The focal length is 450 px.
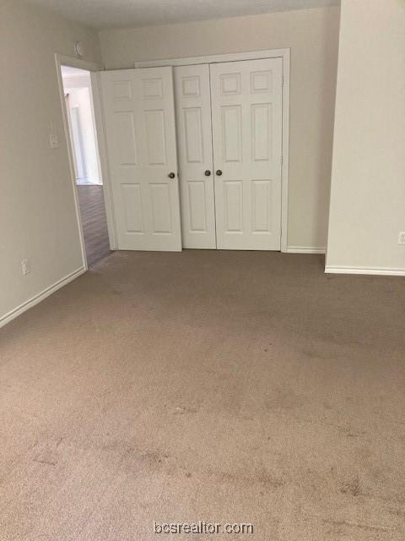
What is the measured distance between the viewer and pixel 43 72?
3.89 metres

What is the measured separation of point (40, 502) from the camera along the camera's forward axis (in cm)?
179

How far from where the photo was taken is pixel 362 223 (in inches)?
160

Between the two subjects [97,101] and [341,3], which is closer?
[341,3]

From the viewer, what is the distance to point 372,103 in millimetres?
3748

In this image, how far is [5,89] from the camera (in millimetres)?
3426

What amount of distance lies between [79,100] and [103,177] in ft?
24.2

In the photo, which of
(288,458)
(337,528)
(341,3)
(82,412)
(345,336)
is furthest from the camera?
(341,3)

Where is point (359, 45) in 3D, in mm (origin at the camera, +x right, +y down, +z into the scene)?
(1275, -1832, 3645)

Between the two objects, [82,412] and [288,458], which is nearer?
[288,458]

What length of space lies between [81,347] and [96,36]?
3530 millimetres

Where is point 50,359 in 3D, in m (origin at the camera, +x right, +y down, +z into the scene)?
(-0.99, 0.58, 2.90)

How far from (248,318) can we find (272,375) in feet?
2.65

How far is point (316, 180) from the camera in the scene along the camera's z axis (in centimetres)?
473

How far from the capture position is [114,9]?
156 inches

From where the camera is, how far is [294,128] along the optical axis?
4.65m

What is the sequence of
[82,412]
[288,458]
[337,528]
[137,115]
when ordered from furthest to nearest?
[137,115] → [82,412] → [288,458] → [337,528]

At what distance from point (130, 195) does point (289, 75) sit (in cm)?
216

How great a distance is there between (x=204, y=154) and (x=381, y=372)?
3200 millimetres

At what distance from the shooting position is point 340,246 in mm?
4188

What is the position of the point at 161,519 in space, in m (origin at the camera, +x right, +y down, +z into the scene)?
(-0.16, 0.94, 1.70)

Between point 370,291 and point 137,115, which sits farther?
point 137,115

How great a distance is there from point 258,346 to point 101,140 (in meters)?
3.28
